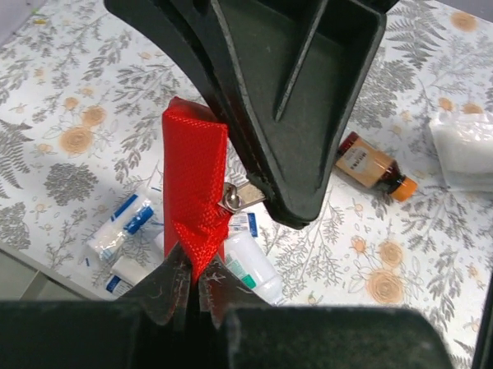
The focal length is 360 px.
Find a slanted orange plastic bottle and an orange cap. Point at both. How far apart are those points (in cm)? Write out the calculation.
Slanted orange plastic bottle: pixel (363, 162), depth ≈ 41.4 cm
Orange cap: pixel (406, 188), depth ≈ 41.3 cm
Gap across the image ≈ 6.0 cm
Depth gap = 41.4 - 41.3 = 0.1 cm
Straight-line distance = √(gap across the image² + depth gap²) = √(6.0² + 0.1²) = 6.0 cm
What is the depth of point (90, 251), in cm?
40.0
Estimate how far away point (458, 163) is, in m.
0.449
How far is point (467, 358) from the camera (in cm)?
37.8
